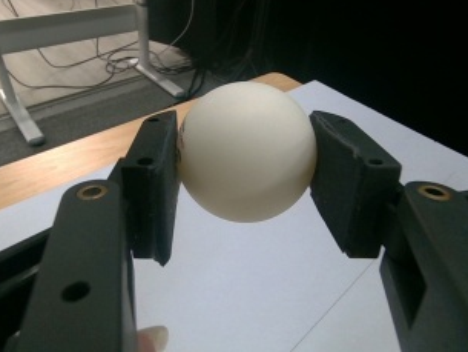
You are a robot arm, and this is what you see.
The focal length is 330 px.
Q: How wide does the small smooth cream-white ball measure? Measure in cm. No need to be exact. Just the number.
A: 4
Q: What's the z-distance of the small smooth cream-white ball from the camera? Measure in cm. No need to be exact. Just the number.
A: 10
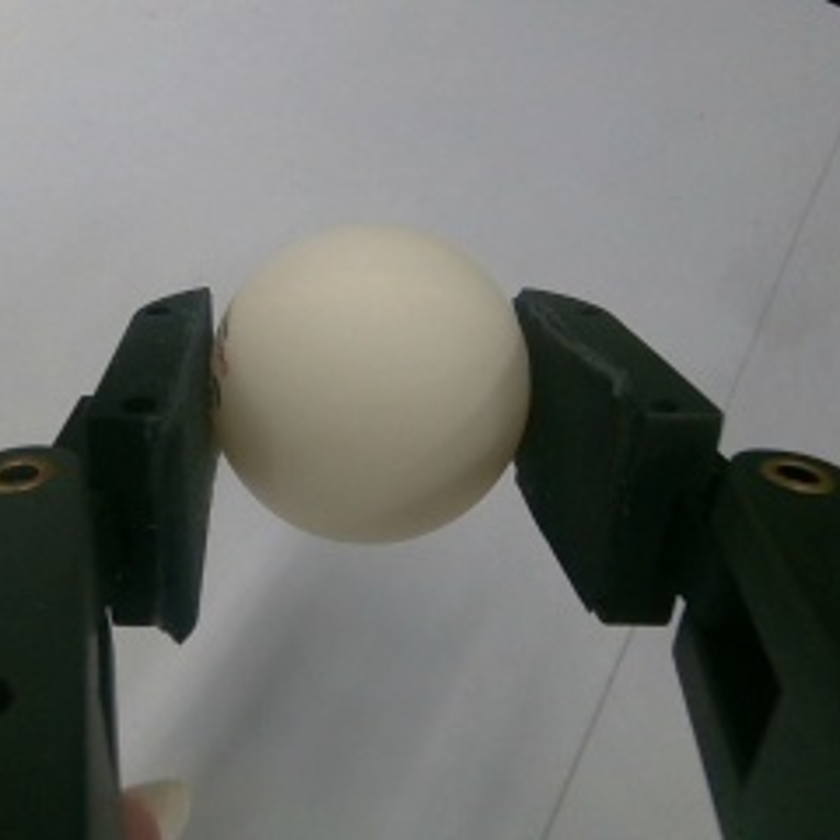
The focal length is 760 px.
Q: How wide does the ball measure? Measure in cm. No need to be exact. Just the number.
A: 4
Q: What's the z-distance of the ball from the camera? Measure in cm. No need to be exact. Just the number.
A: 10
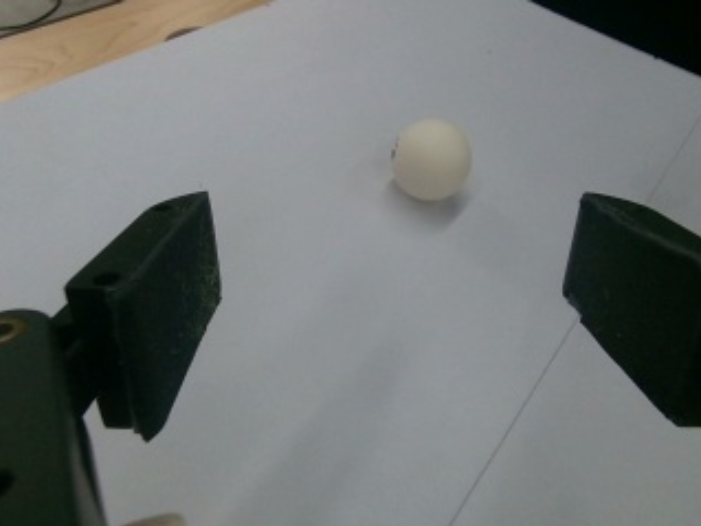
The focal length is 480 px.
Q: What's the z-distance of the ball from the camera? Measure in cm. No need to be exact. Just the number.
A: 22
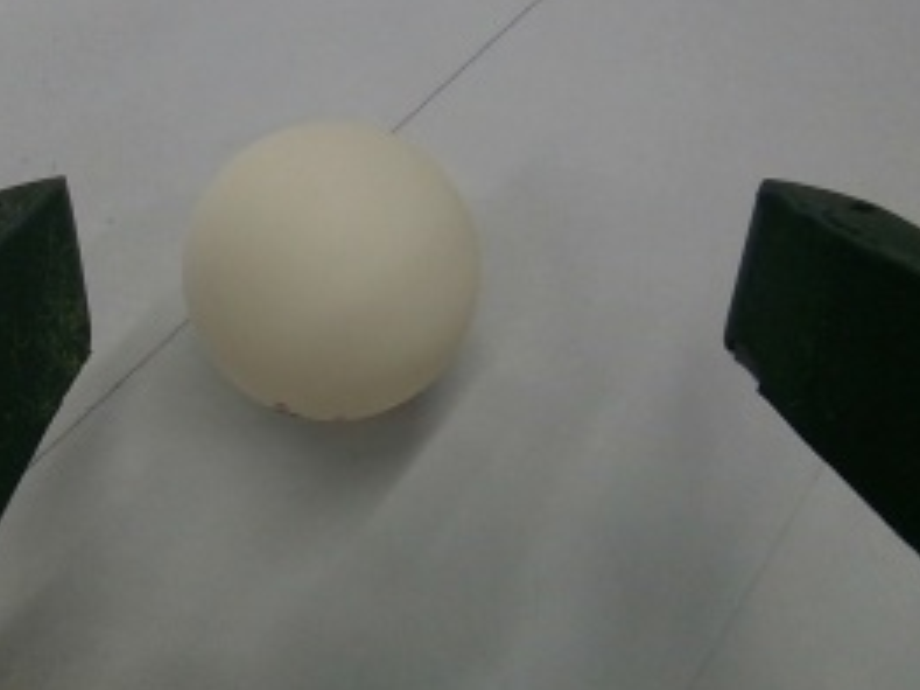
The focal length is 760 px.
Q: What's the z-distance of the white ball from the camera? Measure in cm. No need to be exact. Just the number.
A: 8
